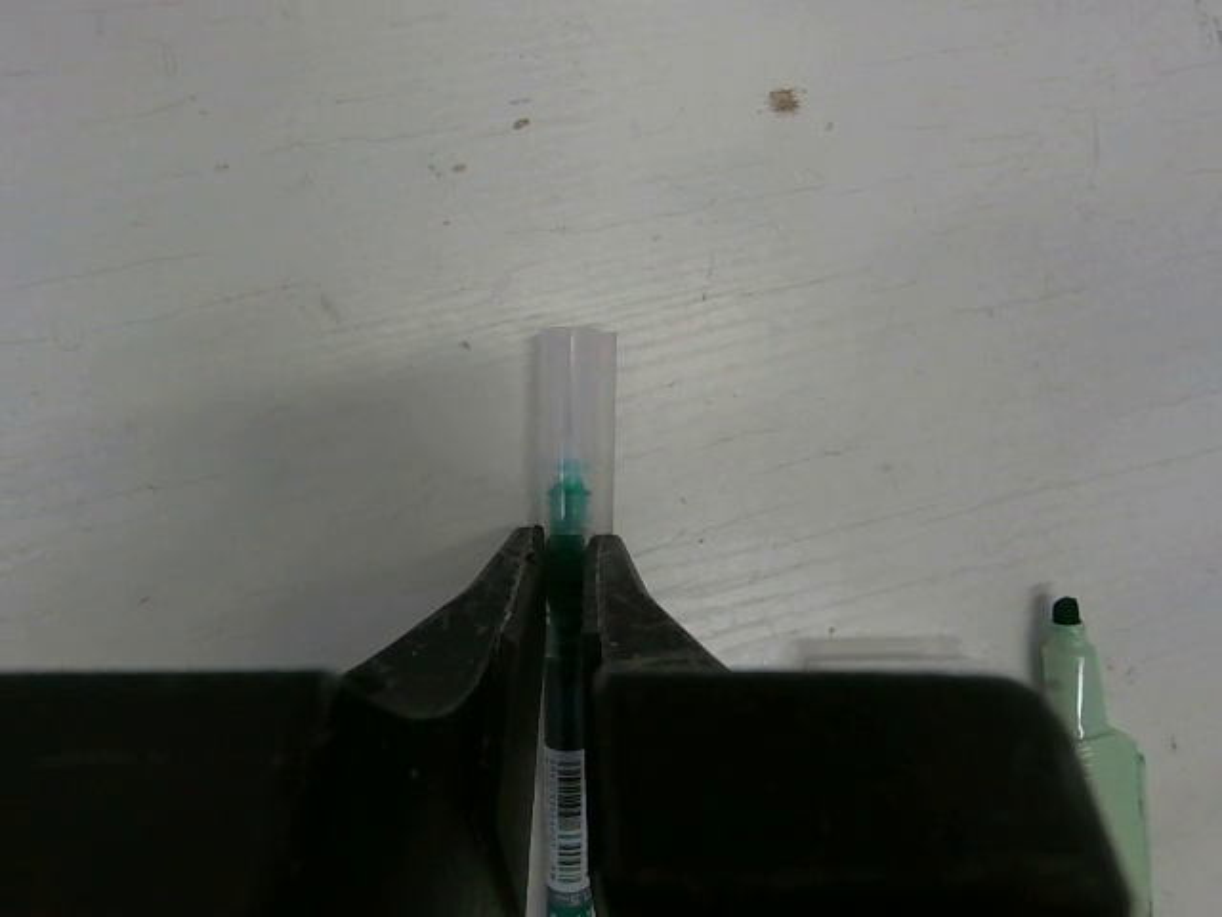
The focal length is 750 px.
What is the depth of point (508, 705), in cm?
7.8
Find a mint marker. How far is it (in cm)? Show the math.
Location: (1110, 755)
Edge pixels: (1052, 621), (1151, 869)
Size in the image = √((1151 - 1052)² + (869 - 621)²) = 267 px
Real size ≈ 6.2 cm
Distance from the camera = focal length · real size / size in the image = 750 · 6.2 / 267 = 17.4 cm
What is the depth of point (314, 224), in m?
0.142
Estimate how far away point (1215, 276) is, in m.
0.176
